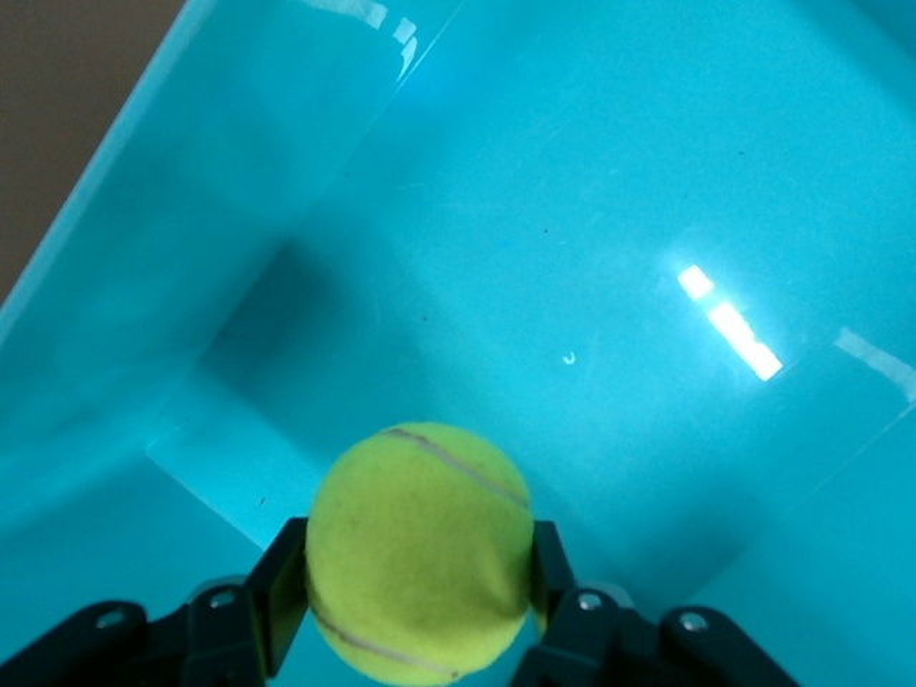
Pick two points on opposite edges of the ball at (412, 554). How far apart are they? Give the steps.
Actual span ≈ 5.6 cm
Edge pixels: (305, 554), (530, 554)
Apparent span = 530 - 305 = 225 px
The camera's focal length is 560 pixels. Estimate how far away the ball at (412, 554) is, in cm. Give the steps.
Depth = focal length × actual span / apparent span = 560 × 5.6 / 225 = 13.9 cm
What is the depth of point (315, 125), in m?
0.167
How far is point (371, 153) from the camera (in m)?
0.202
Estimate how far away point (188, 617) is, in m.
0.109
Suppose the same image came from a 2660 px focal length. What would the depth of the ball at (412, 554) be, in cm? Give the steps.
Depth = focal length × actual span / apparent span = 2660 × 5.6 / 225 = 66.2 cm
